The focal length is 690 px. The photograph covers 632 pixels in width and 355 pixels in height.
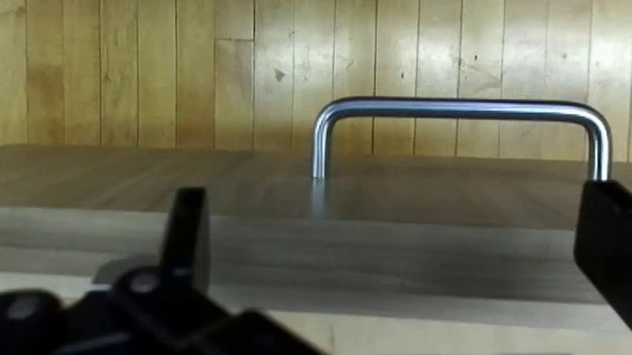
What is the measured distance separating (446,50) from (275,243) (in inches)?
32.22

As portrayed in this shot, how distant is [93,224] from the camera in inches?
7.69

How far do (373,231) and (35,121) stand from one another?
937 millimetres

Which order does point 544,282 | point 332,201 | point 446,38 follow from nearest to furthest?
point 544,282
point 332,201
point 446,38

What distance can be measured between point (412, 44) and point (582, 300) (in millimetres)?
806

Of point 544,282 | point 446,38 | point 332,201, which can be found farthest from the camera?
point 446,38

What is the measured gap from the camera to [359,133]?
98.3 centimetres

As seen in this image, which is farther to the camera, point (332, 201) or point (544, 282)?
point (332, 201)

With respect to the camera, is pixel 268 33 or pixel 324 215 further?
pixel 268 33

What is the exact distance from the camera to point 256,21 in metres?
0.971

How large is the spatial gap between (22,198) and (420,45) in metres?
0.816

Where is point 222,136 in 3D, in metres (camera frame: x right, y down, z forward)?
(-0.137, -0.061, 0.999)

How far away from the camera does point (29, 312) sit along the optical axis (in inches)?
4.11

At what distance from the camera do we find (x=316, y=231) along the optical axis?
193 millimetres

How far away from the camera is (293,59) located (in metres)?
0.977

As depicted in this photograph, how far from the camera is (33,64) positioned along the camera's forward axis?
1000 mm

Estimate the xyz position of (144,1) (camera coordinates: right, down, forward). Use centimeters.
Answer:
(-25.1, -25.7, 97.5)

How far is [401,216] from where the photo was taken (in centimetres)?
19.9

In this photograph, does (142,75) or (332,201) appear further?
(142,75)

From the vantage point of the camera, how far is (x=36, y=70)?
1.000 meters

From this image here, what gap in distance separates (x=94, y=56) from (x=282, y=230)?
2.894 feet

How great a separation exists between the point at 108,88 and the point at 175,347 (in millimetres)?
960

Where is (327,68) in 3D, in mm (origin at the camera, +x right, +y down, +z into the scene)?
(15, -156, 976)
